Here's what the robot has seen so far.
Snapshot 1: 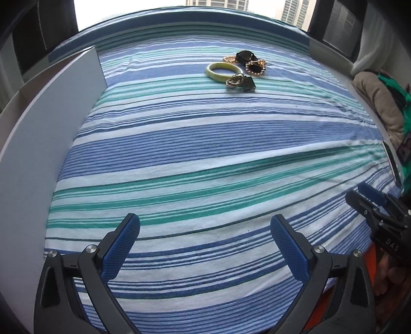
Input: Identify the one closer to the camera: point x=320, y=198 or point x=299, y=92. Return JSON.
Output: {"value": "point x=320, y=198"}
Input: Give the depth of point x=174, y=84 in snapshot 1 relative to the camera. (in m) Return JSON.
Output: {"value_m": 0.238}
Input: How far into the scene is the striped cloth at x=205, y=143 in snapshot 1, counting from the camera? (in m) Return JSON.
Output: {"value_m": 0.179}
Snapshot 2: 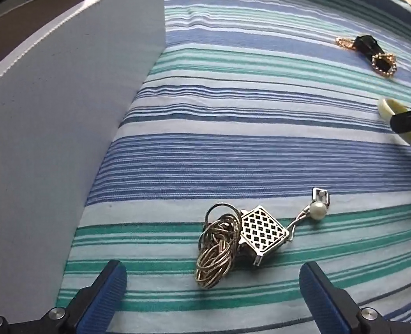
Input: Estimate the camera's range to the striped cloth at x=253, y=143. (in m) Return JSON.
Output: {"value_m": 0.167}
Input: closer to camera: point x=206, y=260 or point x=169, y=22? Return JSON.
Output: {"value": "point x=206, y=260"}
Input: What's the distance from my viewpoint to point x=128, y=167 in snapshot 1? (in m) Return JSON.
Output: {"value_m": 0.158}
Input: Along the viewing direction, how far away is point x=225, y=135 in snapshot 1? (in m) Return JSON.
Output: {"value_m": 0.188}
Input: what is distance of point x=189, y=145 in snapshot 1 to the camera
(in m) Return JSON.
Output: {"value_m": 0.177}
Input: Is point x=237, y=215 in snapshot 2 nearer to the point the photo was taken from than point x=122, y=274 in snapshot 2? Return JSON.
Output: {"value": false}
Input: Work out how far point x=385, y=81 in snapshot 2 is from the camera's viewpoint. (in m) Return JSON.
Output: {"value_m": 0.258}
